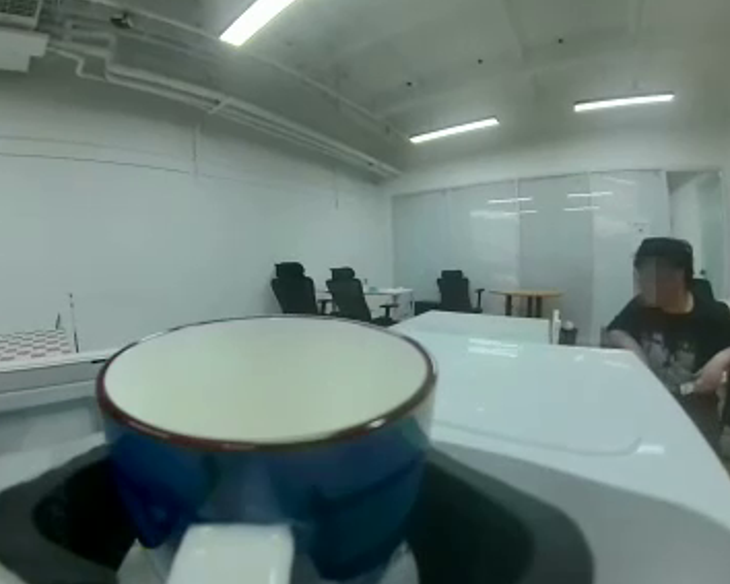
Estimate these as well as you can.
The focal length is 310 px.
Input: What's the front-to-back distance from the spot at 89,211 to the spot at 425,60, relative to the camera?
1. 1.73 metres 2. 0.38 metres 3. 0.81 metres
Output: 1. 1.73 metres
Input: Would the spot at 295,180 be more than 3 metres from the camera in this shot?
1. No 2. Yes
Output: 2. Yes
Input: Does the spot at 97,343 lie farther from the camera than the spot at 145,271?
1. Yes 2. No
Output: 2. No
Input: For my depth test, please say which of the spot at 67,236 and the spot at 297,304 is the farther object.
1. the spot at 67,236 2. the spot at 297,304
Output: 2. the spot at 297,304
